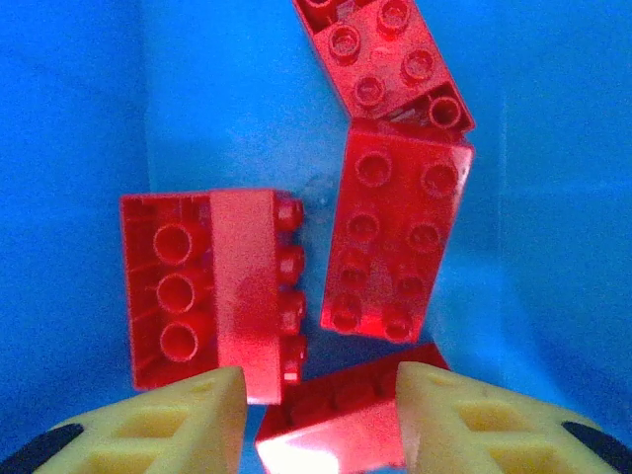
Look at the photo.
Using screen coordinates where y increases downward, is the dy needed to move a cursor from the glossy red brick seen at (405, 172) to the red block seen at (376, 48) positive or negative?
A. negative
B. positive
A.
Measuring distance in pixels from the image's bottom edge, which of the red block seen at (376, 48) or the glossy red brick seen at (405, 172) is closer?
A. the red block
B. the glossy red brick
B.
A hand reaching in from which edge of the photo is more likely to knock the blue bin seen at (163, 94), left or right?
A. left
B. right
A.
